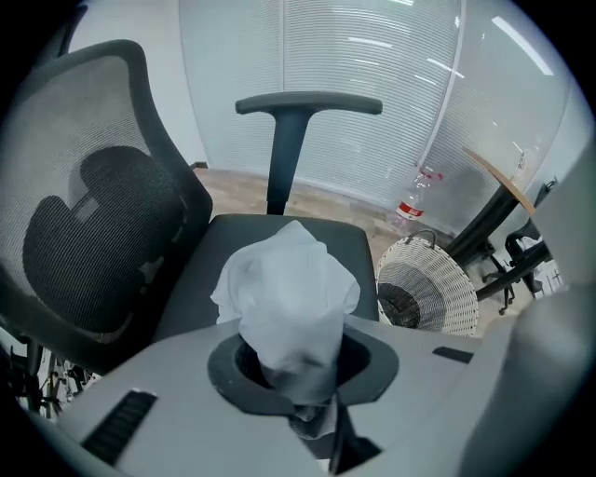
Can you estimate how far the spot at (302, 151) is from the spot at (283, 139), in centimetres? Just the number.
103.5
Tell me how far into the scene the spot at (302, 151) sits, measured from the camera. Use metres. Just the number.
1.095
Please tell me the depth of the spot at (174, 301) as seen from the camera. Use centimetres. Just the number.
24.8
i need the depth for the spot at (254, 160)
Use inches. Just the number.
51.4
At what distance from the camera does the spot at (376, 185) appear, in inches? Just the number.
42.1
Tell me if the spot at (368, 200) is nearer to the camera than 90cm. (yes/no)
no
